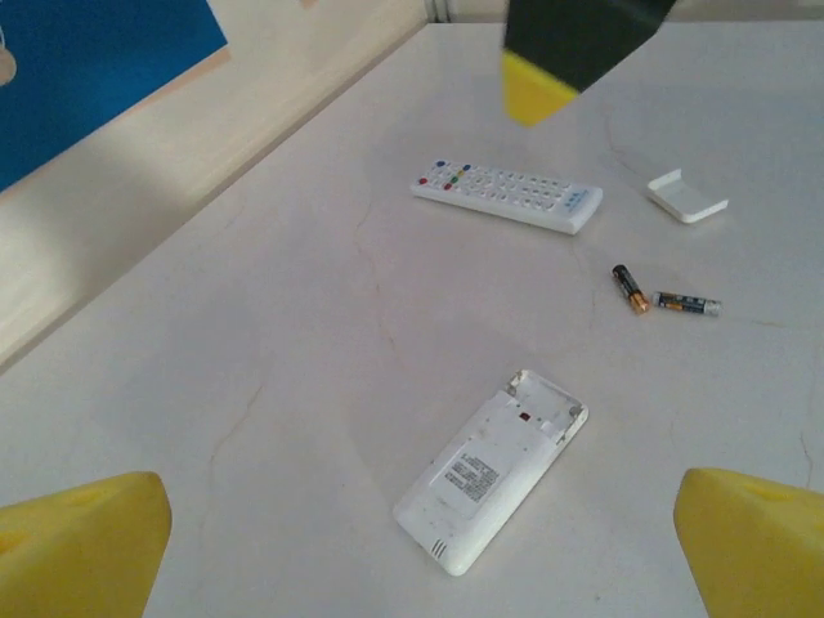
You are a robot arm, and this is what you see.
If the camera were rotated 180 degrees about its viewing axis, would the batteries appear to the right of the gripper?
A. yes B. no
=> B. no
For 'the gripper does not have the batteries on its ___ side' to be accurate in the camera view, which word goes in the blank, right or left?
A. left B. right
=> A. left
